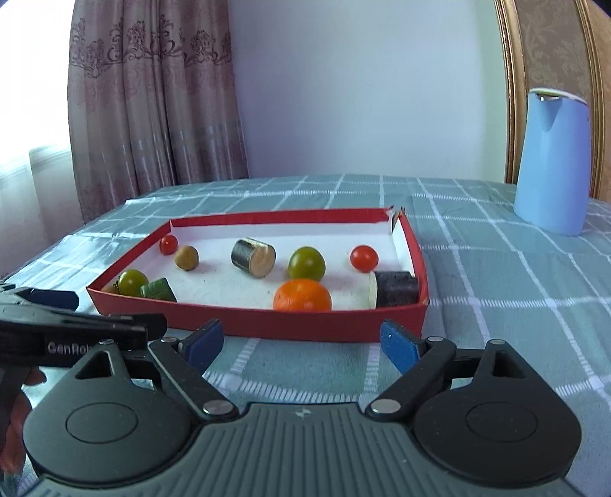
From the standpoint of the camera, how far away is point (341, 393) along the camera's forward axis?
166 mm

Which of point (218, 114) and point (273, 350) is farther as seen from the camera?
point (218, 114)

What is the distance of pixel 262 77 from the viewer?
120.0 cm

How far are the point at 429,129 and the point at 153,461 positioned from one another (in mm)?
1204

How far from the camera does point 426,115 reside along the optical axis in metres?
0.96

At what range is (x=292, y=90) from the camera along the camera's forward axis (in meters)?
1.17

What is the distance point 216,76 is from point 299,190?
1.10 metres

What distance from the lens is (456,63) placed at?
787 millimetres

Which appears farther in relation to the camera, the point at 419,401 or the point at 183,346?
the point at 183,346

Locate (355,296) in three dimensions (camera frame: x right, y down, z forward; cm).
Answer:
(4.8, 3.7, 25.8)

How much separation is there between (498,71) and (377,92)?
52.0 cm

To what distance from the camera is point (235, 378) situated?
0.18 meters

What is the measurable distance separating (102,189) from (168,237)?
823mm

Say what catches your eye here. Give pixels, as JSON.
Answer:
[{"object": "blue jug", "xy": [552, 161]}]

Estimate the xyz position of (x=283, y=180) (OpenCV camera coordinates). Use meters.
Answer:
(-0.050, -0.185, 0.689)

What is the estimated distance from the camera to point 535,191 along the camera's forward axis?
356mm

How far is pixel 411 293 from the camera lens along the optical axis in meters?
0.21
